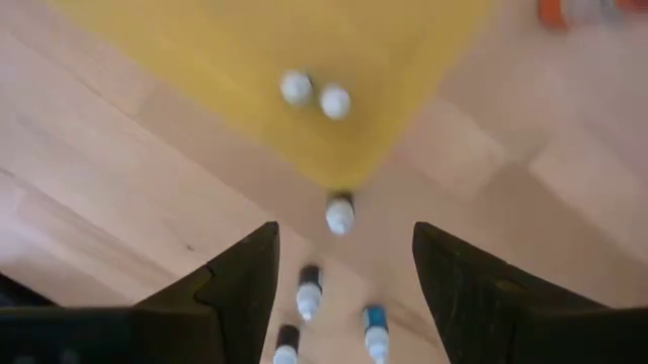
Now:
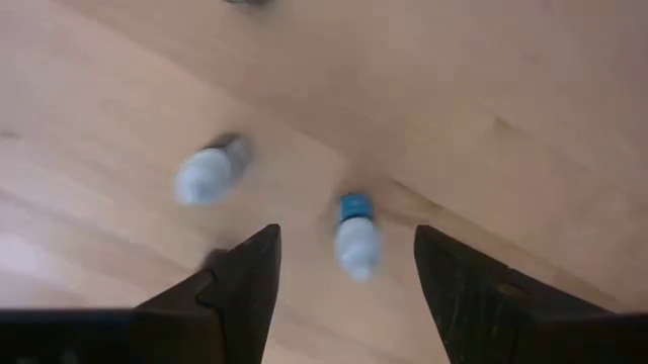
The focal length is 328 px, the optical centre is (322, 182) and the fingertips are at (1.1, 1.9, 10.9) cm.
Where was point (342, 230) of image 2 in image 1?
[369, 333]
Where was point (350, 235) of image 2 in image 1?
[373, 338]
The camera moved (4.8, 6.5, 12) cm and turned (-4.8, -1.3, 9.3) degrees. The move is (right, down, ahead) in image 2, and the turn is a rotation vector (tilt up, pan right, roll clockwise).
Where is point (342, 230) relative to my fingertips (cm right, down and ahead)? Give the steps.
Same point in image 1: (369, 333)
Lens distortion: small
Without the rotation = (369, 333) rotated by (4.8, 1.3, -9.3) degrees = (396, 292)
Disparity in y = 292 - 230 = 62 px
Pixels from centre = 292 - 182 = 110 px
Depth = (focal length * move down - pixels from centre * move ahead) / disparity = (328 * 6.5 - 110 * 12) / 62 = (2132 - 1320) / 62 = 812 / 62 = 13.1 cm
Right of the camera = (x - centre x) * depth / focal length = (342 - 322) * 13.1 / 328 = 0.8 cm
Down from the camera = (y - centre y) * depth / focal length = (230 - 182) * 13.1 / 328 = 1.9 cm
From the fingertips = (right, down, depth) - fingertips = (0.8, 1.9, 13.1) - (1.1, 1.9, 10.9) = (-0.3, 0.0, 2.2) cm
Between the fingers? no
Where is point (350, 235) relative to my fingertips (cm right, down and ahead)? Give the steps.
Same point in image 1: (373, 338)
Lens distortion: small
Without the rotation = (373, 338) rotated by (4.8, 1.3, -9.3) degrees = (400, 296)
Disparity in y = 296 - 235 = 61 px
Pixels from centre = 296 - 182 = 114 px
Depth = (focal length * move down - pixels from centre * move ahead) / disparity = (328 * 6.5 - 114 * 12) / 61 = (2132 - 1368) / 61 = 764 / 61 = 12.5 cm
Right of the camera = (x - centre x) * depth / focal length = (350 - 322) * 12.5 / 328 = 1.1 cm
Down from the camera = (y - centre y) * depth / focal length = (235 - 182) * 12.5 / 328 = 2.0 cm
From the fingertips = (right, down, depth) - fingertips = (1.1, 2.0, 12.5) - (1.1, 1.9, 10.9) = (0.0, 0.1, 1.6) cm
Between the fingers? maybe
